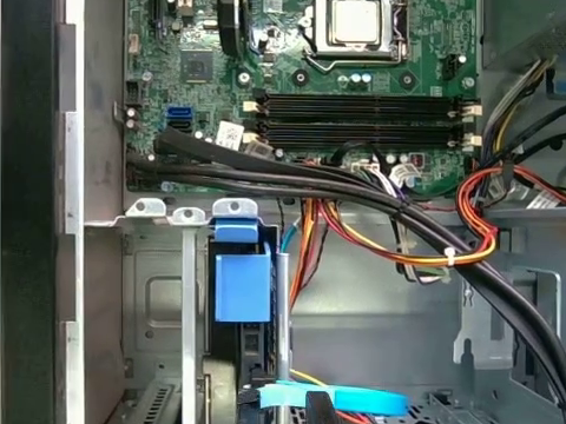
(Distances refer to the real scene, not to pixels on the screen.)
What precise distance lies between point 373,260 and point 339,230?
3.70 inches

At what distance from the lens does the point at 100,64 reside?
265 mm

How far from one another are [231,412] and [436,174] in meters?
0.23

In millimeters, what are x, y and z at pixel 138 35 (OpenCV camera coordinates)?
(-99, -121, 317)

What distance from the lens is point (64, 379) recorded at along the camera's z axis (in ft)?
0.53

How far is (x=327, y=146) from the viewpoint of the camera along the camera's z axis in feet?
1.05

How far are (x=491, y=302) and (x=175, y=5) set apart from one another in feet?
0.89

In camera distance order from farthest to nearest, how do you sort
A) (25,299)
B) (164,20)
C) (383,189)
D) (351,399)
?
(164,20), (383,189), (351,399), (25,299)

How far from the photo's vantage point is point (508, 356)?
29.0cm

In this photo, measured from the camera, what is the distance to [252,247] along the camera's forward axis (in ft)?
0.61

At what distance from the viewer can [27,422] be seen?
0.509ft

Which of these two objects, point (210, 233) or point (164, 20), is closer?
point (210, 233)

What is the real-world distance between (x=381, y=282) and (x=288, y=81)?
15.9 cm

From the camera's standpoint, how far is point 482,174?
1.004ft

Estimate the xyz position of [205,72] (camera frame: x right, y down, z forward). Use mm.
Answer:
(-53, -96, 321)

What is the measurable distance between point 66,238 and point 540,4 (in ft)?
0.95

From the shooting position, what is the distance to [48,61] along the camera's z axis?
0.16 m

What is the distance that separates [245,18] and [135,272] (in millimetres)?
186

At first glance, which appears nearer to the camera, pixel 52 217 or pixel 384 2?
pixel 52 217

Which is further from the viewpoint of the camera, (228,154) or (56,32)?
(228,154)

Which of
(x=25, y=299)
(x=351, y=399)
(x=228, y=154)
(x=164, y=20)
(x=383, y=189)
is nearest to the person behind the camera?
(x=25, y=299)

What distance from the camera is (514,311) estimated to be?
0.24 m

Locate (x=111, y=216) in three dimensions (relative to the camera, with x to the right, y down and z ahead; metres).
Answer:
(-0.107, 0.003, 0.285)
